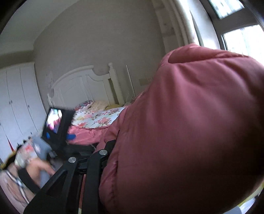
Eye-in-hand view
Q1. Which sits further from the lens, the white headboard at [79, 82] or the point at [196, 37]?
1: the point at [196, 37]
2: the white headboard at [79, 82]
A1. 2: the white headboard at [79, 82]

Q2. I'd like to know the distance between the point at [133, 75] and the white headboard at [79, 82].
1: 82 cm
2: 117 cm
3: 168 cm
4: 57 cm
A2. 1: 82 cm

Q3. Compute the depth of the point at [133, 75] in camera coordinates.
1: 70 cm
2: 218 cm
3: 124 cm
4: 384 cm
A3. 3: 124 cm

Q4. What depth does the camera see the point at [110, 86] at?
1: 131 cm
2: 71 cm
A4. 1: 131 cm

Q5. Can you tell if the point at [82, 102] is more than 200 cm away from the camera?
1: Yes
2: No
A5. 2: No

